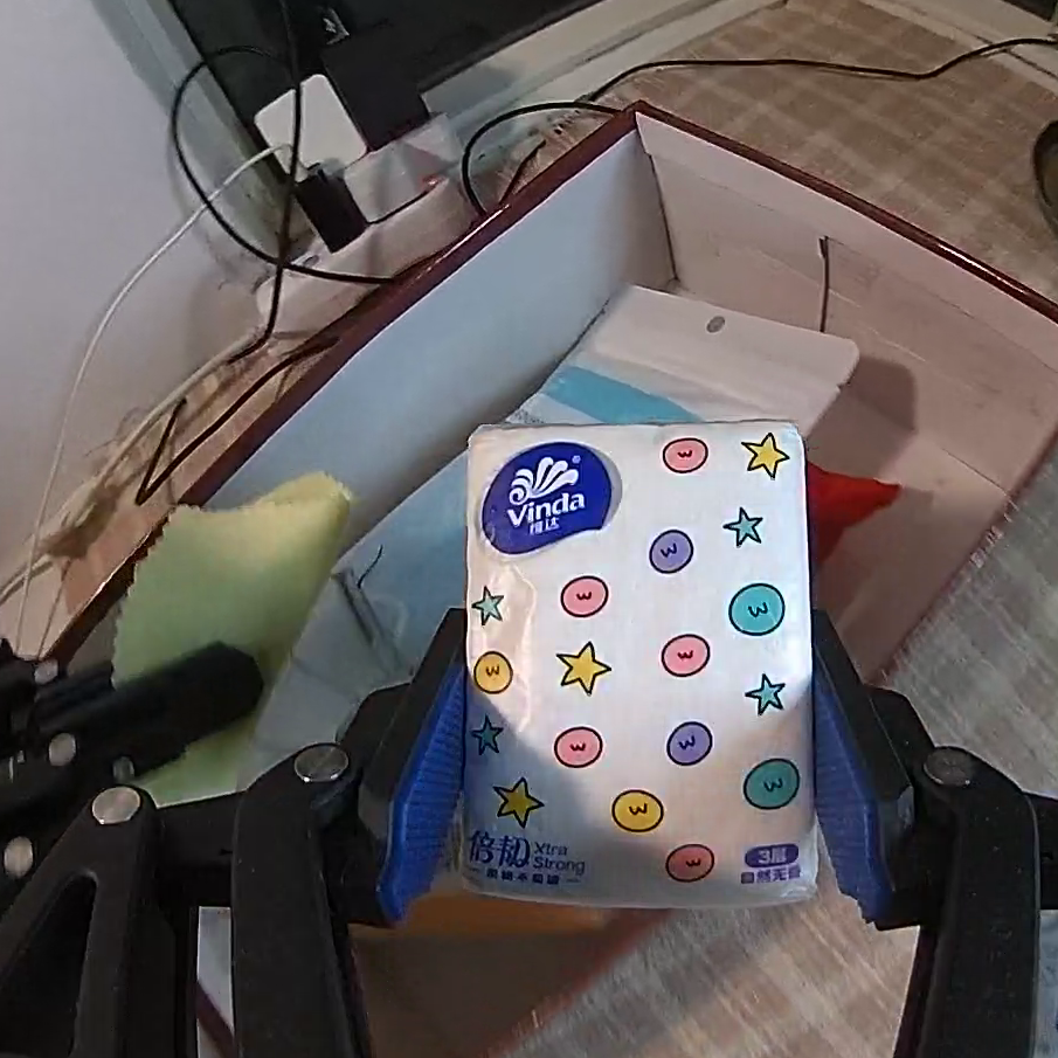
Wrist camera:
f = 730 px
Q: To centre the yellow-green cloth @ (243,575) in a zoomed-in view, which direction should the image itself be dragged, right or left?
A: right
Q: Should a person facing the camera turn left to look at the yellow-green cloth @ (243,575)?
A: no
